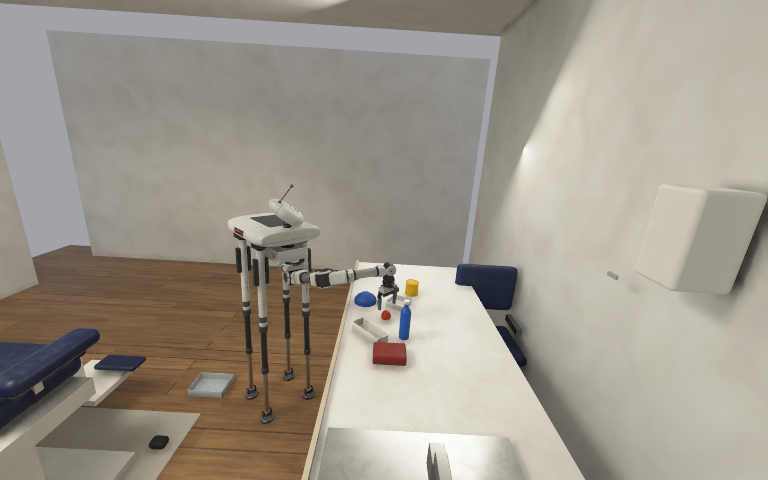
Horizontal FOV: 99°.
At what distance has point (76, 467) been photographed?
1.861 metres

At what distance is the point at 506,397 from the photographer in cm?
138.5

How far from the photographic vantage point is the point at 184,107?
14.301ft

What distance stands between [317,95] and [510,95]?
8.284 ft

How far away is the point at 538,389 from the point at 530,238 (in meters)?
0.989

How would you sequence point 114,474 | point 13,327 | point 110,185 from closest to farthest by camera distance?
point 114,474, point 13,327, point 110,185

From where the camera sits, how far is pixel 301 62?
4193mm

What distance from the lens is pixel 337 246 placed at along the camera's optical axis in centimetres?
490.1

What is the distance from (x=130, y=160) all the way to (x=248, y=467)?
176.80 inches

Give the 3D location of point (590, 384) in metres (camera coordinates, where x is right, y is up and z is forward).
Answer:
(0.999, -0.699, 1.588)

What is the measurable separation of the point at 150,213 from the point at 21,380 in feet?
13.157

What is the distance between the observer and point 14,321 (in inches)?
127.71

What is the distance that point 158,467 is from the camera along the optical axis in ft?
6.346

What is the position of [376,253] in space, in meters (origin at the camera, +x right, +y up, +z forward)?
(-0.113, -0.203, 4.927)

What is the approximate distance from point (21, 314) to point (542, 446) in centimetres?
481.4

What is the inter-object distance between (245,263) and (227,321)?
1.638 meters

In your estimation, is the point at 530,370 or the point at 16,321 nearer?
the point at 530,370

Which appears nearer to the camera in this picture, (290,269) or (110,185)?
(290,269)

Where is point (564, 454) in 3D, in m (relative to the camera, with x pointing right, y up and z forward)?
(0.627, -0.745, 1.141)

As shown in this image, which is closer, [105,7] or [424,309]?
[424,309]

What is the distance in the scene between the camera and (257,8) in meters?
2.965

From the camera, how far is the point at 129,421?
7.292ft

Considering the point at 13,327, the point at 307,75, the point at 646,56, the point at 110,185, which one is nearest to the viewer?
the point at 646,56
